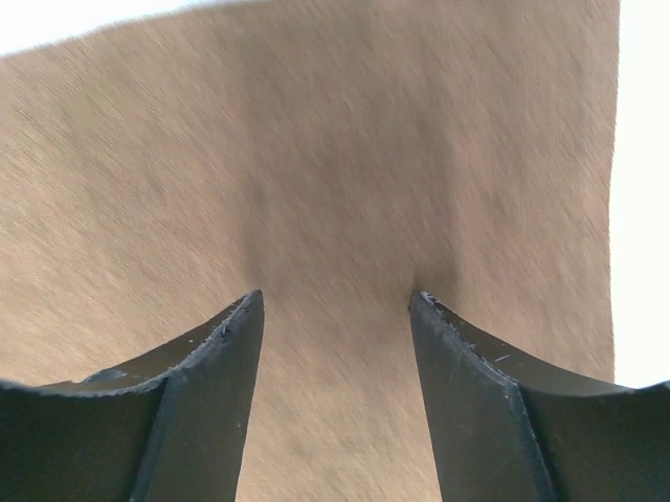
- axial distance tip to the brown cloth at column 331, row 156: 4.4 centimetres
